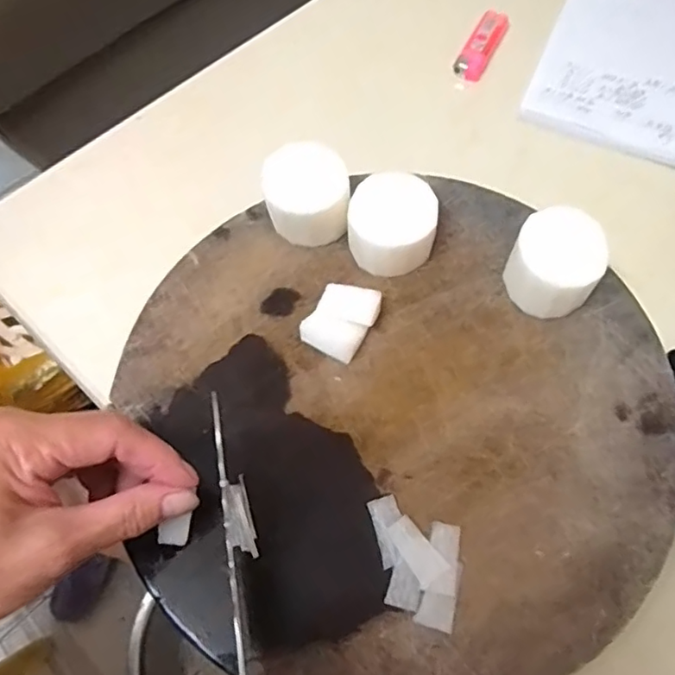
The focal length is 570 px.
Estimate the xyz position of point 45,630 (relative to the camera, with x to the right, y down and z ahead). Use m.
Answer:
(-0.367, 0.373, 0.730)

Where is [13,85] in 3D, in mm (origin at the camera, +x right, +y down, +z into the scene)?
(-405, -314, 769)

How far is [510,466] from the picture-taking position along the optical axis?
0.294 metres

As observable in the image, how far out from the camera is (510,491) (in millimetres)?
288

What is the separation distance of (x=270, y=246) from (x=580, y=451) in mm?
216

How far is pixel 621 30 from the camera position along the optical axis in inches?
19.65

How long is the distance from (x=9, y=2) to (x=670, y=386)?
0.802 m

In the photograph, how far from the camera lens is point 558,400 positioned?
31.0 cm

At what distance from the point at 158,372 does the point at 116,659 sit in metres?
0.548

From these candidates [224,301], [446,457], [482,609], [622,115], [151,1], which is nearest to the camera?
[482,609]

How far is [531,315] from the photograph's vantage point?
0.332 m

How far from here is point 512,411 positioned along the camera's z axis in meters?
0.308

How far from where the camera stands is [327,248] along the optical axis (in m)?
0.360

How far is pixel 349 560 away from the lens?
0.308 m

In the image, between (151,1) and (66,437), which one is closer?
(66,437)

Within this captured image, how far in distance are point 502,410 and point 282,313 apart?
0.452ft

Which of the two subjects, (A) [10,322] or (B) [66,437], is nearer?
(B) [66,437]

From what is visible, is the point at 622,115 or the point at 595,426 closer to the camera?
the point at 595,426

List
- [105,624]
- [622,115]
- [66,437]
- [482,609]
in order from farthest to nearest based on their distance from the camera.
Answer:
[105,624]
[622,115]
[482,609]
[66,437]

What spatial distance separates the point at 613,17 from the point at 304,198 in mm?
376

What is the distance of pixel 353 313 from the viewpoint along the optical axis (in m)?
0.323

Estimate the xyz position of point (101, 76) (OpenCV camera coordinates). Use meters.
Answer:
(-0.338, -0.373, 0.876)

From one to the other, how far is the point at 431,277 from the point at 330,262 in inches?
2.45
